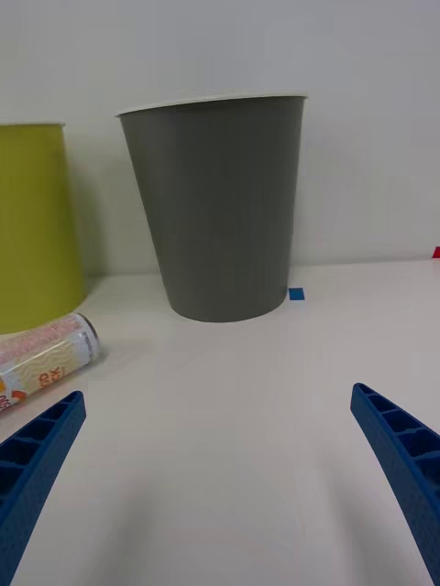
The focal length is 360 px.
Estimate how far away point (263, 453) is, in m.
0.24
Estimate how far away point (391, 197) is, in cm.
51.3
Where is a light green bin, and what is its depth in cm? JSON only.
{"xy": [34, 224], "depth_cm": 40.4}
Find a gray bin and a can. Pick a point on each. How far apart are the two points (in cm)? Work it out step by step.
Gray bin: at (218, 211), depth ~ 35.0 cm
Can: at (44, 361), depth ~ 30.9 cm
Difference in the image plane ~ 20.5 cm
Depth difference = 35.0 - 30.9 = 4.1 cm
Distance = sqrt(difference in the image plane**2 + depth difference**2) = sqrt(20.5**2 + 4.1**2) = 20.9 cm
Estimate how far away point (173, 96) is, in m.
0.47
